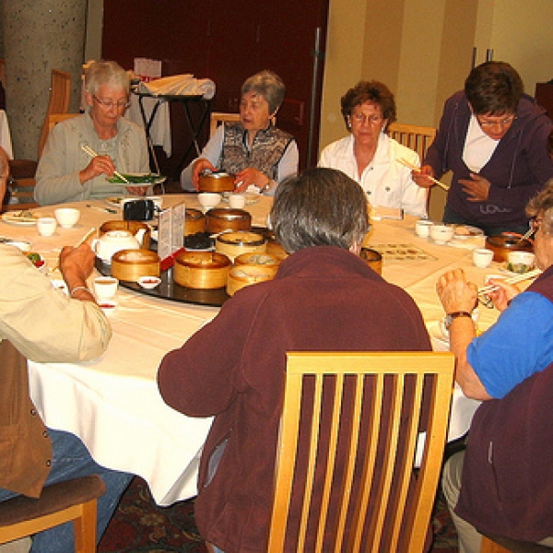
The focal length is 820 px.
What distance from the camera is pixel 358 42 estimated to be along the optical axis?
6051 millimetres

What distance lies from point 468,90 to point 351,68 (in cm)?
290

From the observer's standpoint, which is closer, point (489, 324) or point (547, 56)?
point (489, 324)

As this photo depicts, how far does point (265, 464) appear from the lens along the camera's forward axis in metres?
1.53

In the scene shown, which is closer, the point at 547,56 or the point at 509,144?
the point at 509,144

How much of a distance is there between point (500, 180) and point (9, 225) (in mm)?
2153

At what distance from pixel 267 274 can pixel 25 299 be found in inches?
31.8

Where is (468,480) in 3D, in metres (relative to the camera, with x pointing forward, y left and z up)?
(1.81, -0.43, -0.45)

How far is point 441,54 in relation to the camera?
5609mm

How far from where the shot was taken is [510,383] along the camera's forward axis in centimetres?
166

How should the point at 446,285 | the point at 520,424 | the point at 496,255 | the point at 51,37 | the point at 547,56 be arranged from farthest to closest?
the point at 51,37 > the point at 547,56 > the point at 496,255 > the point at 446,285 > the point at 520,424

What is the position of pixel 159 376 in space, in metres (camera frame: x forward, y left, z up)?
(1.64, 0.24, -0.20)

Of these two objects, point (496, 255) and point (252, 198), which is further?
point (252, 198)

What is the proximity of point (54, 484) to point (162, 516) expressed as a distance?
0.81 meters

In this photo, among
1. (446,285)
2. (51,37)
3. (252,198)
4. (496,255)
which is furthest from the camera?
(51,37)

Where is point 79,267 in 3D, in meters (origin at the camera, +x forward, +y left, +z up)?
(2.17, 0.52, 0.02)

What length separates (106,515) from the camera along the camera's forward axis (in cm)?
217

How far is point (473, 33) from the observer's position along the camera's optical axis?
17.7 ft

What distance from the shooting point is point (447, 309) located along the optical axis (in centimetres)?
206

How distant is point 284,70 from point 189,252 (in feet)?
14.4

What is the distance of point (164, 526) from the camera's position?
2557mm

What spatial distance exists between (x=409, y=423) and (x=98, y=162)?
2.20 meters

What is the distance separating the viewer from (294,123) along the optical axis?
6461 mm
